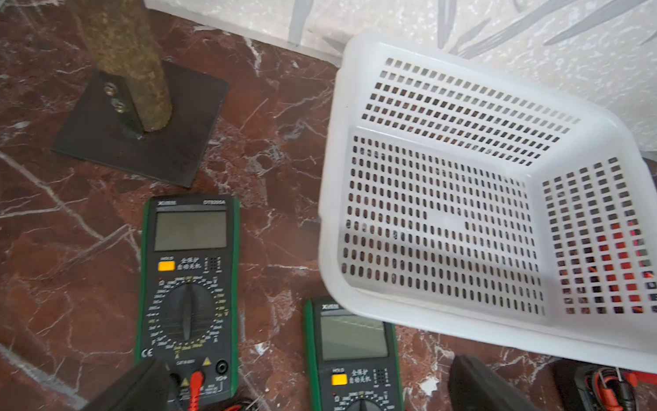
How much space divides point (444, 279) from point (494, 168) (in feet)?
0.599

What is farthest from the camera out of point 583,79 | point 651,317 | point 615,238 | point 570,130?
point 583,79

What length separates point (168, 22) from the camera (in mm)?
373

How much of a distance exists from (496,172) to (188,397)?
43.9cm

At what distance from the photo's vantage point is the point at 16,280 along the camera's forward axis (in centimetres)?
23.5

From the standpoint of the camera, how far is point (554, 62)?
450 millimetres

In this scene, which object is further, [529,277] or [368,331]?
[529,277]

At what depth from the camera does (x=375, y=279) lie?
1.057 ft

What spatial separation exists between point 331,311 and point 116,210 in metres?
0.230

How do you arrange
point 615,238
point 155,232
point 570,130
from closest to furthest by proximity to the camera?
point 155,232, point 615,238, point 570,130

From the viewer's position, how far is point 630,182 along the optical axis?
1.174 feet

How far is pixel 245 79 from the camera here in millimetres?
374

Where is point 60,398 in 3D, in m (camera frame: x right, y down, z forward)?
(-0.213, 0.143, 0.219)

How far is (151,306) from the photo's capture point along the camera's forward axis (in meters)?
0.236

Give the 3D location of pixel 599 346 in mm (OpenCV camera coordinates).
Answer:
(212, 104, 249)

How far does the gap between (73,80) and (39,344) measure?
0.851 feet

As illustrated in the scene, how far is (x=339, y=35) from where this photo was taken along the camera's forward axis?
0.430 meters

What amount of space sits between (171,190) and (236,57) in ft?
0.634

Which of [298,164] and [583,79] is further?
[583,79]

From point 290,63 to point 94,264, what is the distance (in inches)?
12.64

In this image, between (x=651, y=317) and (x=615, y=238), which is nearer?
(x=651, y=317)

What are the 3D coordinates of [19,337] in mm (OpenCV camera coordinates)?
(-254, 101, 223)

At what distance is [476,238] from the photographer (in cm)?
37.7
